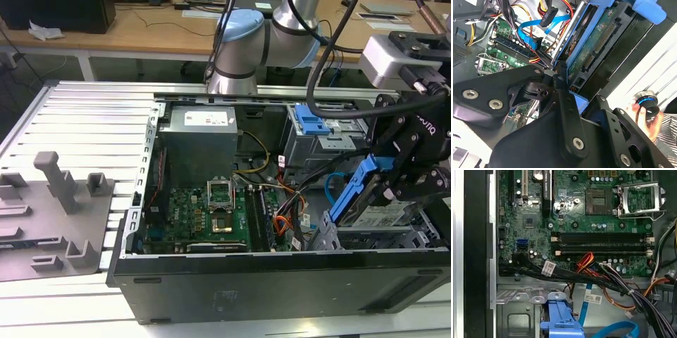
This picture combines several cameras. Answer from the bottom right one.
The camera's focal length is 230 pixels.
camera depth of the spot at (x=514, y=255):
32 centimetres
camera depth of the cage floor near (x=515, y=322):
36 centimetres
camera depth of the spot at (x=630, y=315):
38 centimetres
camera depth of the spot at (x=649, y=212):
36 centimetres
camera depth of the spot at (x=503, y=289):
34 centimetres
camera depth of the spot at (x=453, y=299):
35 centimetres
